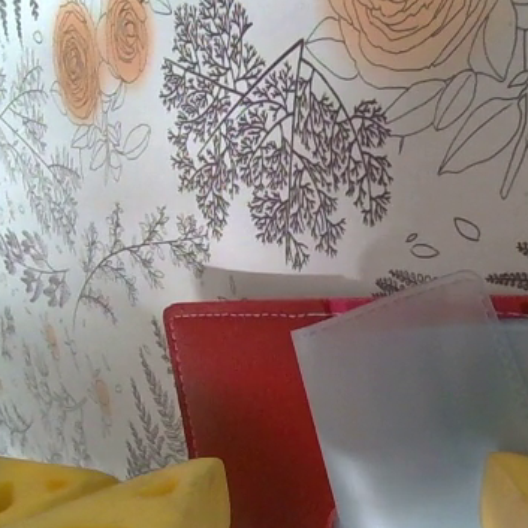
How far is the wallet at pixel (247, 418) beyond where the jaws currently end, along the gripper axis? -> 45 mm more.
Relative to where the hand is now, is the wallet at pixel (247, 418) left or right? -> Hmm, left.
